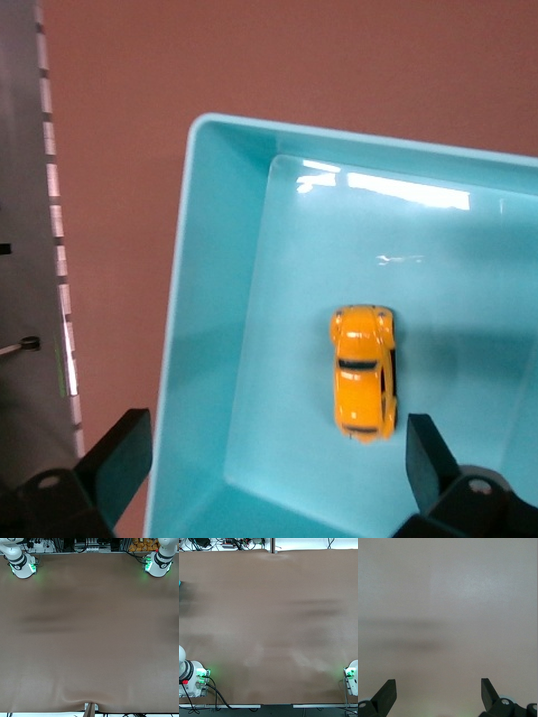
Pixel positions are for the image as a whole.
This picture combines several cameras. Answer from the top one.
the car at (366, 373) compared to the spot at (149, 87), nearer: the car at (366, 373)
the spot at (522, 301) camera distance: 285 mm
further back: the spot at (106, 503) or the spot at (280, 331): the spot at (280, 331)
